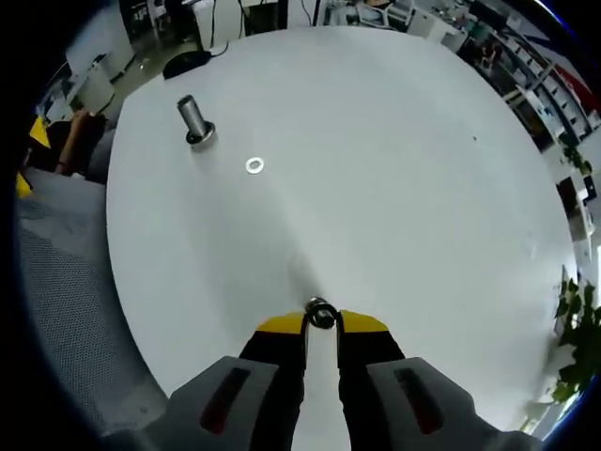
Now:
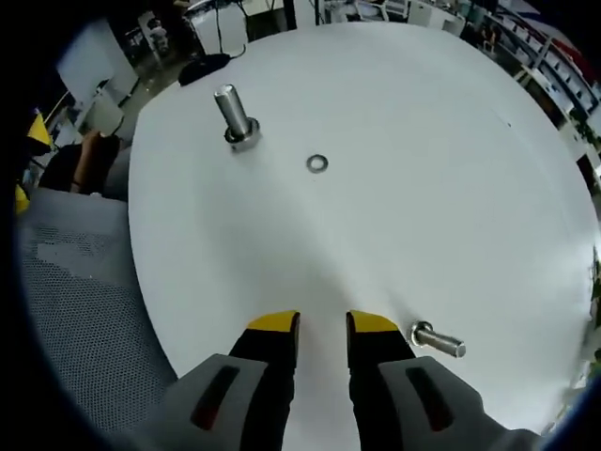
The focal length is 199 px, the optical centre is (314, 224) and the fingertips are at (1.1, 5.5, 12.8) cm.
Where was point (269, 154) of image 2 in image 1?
[219, 155]
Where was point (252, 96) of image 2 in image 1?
[216, 97]
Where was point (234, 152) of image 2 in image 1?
[192, 151]
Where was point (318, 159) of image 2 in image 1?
[256, 162]
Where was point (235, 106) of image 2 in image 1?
[194, 113]
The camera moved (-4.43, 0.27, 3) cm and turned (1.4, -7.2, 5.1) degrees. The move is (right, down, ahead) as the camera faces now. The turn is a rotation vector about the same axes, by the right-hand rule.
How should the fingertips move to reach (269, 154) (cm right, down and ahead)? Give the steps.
Match in image 1: (219, 155)
Lens distortion: too large to triangulate
Estimated depth: about 17.8 cm
Right of the camera: about -4.3 cm
Down from the camera: about -6.7 cm
From the fingertips = (right, down, depth) - fingertips = (-4.3, -6.7, 17.8) - (1.1, 5.5, 12.8) = (-5.4, -12.2, 5.0) cm
If I closed now, would that point be between the fingertips? no
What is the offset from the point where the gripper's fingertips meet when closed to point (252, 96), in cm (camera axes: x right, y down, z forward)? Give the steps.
Match in image 1: (216, 97)
Lens distortion: too large to triangulate
Estimated depth: about 21.2 cm
Right of the camera: about -8.2 cm
Down from the camera: about -16.9 cm
From the fingertips = (right, down, depth) - fingertips = (-8.2, -16.9, 21.2) - (1.1, 5.5, 12.8) = (-9.3, -22.4, 8.4) cm
If I closed now, would that point be between the fingertips? no
